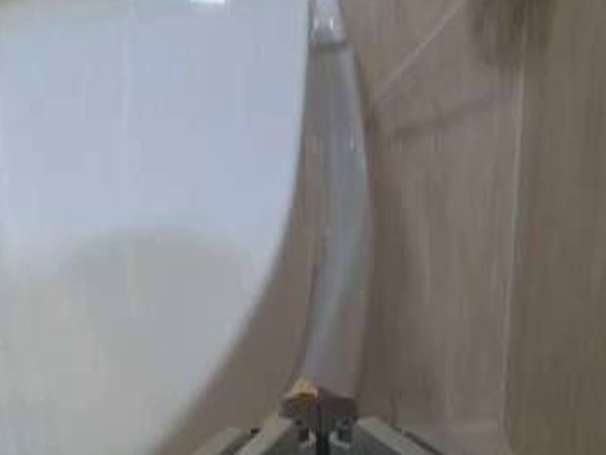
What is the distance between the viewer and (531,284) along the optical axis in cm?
78.1

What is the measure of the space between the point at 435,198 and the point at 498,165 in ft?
0.322

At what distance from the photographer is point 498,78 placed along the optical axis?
2.575 feet

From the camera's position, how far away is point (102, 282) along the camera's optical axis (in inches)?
12.06

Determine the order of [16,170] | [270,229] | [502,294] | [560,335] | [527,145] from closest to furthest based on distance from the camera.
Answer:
[270,229], [16,170], [560,335], [527,145], [502,294]

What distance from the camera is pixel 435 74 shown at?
784 millimetres

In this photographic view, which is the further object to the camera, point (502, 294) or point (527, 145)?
point (502, 294)

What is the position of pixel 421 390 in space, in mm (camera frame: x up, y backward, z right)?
(-205, -922, 199)

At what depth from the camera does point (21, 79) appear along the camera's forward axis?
0.445 m

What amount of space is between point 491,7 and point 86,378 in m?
0.675

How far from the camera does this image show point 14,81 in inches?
17.53

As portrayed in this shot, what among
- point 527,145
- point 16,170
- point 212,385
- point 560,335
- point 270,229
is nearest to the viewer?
point 212,385

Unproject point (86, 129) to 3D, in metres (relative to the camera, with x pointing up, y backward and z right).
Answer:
(0.053, -0.396, -0.156)

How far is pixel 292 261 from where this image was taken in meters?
0.334

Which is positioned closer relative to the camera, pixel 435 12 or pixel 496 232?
pixel 435 12

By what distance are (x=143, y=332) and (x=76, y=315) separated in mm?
41

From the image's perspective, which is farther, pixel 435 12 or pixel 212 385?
pixel 435 12

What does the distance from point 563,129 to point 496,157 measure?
0.142 meters

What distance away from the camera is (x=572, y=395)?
0.658 m

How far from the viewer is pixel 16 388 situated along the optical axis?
0.850 feet

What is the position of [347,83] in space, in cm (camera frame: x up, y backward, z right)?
(12.3, -62.8, 5.1)

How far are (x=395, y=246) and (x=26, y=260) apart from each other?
62.3 cm

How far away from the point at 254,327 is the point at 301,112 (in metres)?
0.143
